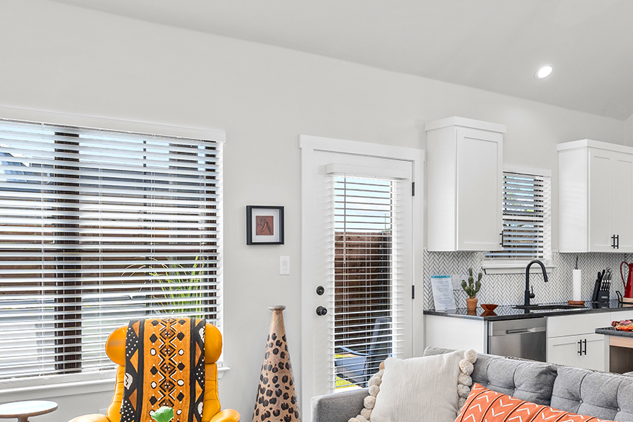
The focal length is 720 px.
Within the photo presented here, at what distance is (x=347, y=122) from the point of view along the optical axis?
523 centimetres

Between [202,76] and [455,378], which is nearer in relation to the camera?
[455,378]

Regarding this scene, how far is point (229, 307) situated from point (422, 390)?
157cm

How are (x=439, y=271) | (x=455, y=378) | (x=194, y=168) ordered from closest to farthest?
(x=455, y=378)
(x=194, y=168)
(x=439, y=271)

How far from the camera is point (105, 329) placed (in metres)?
4.23

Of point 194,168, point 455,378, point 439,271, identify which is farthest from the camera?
point 439,271

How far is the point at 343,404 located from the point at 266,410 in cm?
103

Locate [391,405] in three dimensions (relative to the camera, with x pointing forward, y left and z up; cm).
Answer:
(350, -37, -96)

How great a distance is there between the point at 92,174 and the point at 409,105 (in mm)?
2473

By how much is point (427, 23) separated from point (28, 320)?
3.23 metres

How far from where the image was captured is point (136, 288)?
4.32m

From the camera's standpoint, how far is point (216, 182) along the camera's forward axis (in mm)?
4629

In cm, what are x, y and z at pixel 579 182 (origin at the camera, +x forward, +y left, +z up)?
(634, -235, 24)

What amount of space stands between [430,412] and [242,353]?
159 cm

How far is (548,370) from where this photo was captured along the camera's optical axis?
3230 mm

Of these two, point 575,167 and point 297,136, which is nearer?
point 297,136

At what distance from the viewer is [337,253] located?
5.11 m

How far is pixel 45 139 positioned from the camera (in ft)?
13.4

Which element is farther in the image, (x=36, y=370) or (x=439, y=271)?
(x=439, y=271)

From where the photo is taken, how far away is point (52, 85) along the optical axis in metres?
4.09

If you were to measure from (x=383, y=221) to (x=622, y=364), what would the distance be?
1964 millimetres

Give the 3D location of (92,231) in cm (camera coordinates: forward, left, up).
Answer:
(420, 125, -13)

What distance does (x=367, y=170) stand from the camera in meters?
5.27
